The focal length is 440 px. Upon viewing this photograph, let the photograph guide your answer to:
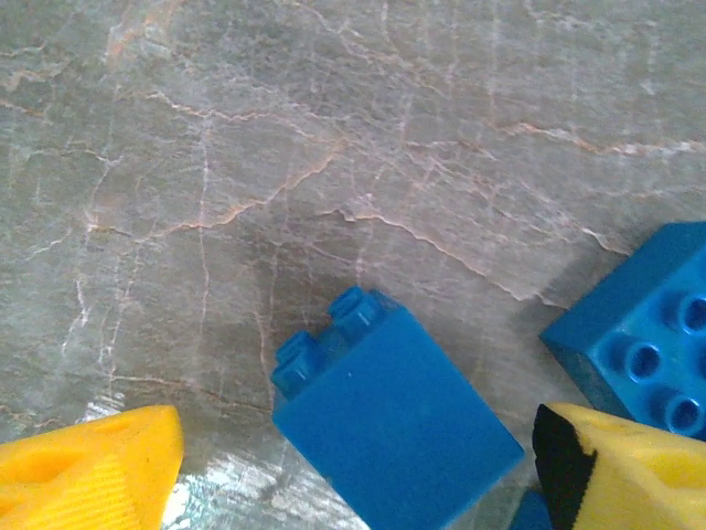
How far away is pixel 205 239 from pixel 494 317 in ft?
0.250

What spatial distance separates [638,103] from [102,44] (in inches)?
5.34

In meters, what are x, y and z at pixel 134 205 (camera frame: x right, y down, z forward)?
(-0.050, -0.014, 0.102)

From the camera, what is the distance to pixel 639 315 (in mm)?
97

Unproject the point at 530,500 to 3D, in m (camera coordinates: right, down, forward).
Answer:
(0.049, 0.064, 0.117)

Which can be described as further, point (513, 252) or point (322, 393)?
point (513, 252)

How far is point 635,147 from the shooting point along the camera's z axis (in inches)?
4.55

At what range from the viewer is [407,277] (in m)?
0.110

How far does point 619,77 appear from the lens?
4.48 inches

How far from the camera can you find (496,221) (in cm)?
11.2

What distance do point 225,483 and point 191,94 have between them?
95 millimetres

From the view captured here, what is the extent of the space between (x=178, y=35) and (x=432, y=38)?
62 millimetres

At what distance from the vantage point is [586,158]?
11.4cm

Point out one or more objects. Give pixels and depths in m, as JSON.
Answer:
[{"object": "blue lego brick", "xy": [392, 419], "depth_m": 0.082}]

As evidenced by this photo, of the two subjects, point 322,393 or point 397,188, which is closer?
point 322,393

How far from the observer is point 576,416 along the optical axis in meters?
0.081

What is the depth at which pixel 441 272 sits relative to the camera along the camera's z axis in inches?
4.38
